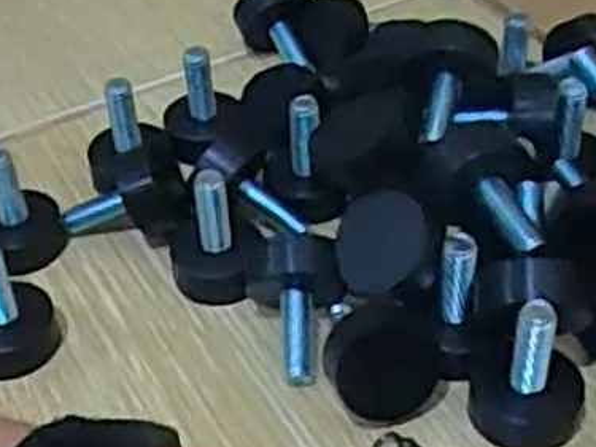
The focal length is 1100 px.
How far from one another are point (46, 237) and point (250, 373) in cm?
7.3

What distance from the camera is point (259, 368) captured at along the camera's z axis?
0.266m

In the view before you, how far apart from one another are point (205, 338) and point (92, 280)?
38 millimetres

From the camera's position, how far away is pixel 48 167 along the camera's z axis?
0.335 metres

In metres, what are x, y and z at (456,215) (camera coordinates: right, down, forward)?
(0.036, -0.002, 0.254)

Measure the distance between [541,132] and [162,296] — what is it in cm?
10.9

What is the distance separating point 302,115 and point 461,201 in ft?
0.197

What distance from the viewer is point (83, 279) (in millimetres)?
293

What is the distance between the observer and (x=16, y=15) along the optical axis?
15.87 inches

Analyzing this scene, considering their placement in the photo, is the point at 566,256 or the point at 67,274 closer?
the point at 566,256

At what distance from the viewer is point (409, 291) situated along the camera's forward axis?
262mm

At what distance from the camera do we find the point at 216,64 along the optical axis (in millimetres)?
371

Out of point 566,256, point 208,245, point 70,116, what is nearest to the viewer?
point 566,256

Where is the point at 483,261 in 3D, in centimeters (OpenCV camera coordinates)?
(4.2, 0.9, 25.1)

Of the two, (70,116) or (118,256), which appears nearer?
(118,256)

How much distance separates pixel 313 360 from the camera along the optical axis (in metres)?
0.261

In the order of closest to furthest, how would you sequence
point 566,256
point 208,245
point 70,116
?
point 566,256 < point 208,245 < point 70,116

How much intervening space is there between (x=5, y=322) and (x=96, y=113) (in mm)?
98

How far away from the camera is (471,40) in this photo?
292mm

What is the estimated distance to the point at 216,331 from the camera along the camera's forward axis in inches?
10.83

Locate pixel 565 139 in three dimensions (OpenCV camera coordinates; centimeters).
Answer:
(7.1, -2.2, 29.7)
